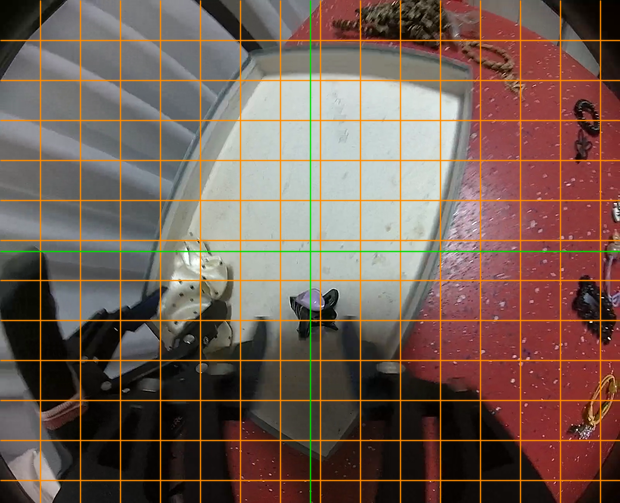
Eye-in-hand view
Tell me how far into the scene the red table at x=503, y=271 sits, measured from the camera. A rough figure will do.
~0.11 meters

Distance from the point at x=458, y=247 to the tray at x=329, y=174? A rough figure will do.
~0.10 meters

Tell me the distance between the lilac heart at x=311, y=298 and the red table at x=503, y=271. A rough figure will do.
~0.13 meters

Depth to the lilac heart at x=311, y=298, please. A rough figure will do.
~0.14 meters

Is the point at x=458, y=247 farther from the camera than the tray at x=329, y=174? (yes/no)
No

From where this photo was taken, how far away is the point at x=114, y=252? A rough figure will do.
~0.29 meters

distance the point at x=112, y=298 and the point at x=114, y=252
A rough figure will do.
~0.13 meters

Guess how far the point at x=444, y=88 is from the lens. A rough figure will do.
~0.13 meters

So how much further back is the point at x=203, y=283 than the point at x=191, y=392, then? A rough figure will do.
~0.09 meters

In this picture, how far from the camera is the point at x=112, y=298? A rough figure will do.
~0.36 meters

